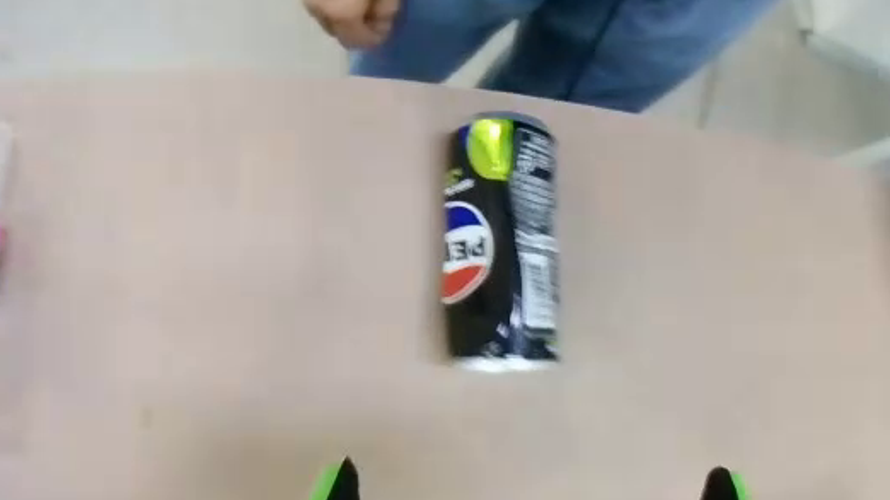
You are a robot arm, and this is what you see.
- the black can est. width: 50 mm
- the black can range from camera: 262 mm
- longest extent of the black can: 111 mm
